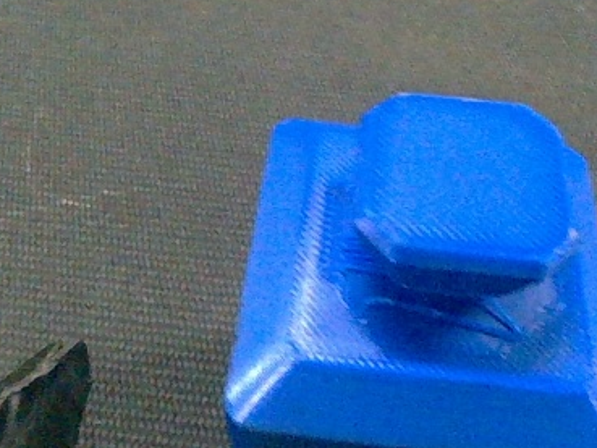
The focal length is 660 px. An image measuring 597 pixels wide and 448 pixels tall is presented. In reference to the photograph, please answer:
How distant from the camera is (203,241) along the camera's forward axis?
158 mm

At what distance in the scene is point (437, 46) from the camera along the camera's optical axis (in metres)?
0.207

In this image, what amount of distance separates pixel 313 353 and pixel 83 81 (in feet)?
0.492

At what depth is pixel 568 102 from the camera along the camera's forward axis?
19.5 centimetres

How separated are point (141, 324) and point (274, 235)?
78 mm

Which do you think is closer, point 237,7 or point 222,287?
point 222,287

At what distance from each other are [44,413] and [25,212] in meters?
0.087

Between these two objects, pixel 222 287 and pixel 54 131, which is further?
pixel 54 131

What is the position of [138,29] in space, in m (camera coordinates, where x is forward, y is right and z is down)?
(0.205, -0.050, -0.061)

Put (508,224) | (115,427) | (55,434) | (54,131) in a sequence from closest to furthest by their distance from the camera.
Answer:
(508,224)
(55,434)
(115,427)
(54,131)

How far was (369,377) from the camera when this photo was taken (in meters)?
0.066

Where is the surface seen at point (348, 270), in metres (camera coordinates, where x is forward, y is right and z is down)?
(0.068, 0.005, 0.005)

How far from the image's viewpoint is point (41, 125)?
18.0 centimetres

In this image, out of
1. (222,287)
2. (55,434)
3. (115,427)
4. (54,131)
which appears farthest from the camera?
(54,131)

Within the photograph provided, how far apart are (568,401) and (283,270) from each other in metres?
0.032

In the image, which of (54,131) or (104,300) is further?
(54,131)

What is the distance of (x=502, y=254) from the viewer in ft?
0.197

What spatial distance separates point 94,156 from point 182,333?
59 mm

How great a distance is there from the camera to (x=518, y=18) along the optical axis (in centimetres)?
21.8

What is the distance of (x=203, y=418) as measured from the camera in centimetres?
13.2

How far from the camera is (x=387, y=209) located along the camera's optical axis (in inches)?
2.48

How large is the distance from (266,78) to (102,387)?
10.2 cm

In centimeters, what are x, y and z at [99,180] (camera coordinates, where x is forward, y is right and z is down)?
(16.9, -5.1, -1.1)
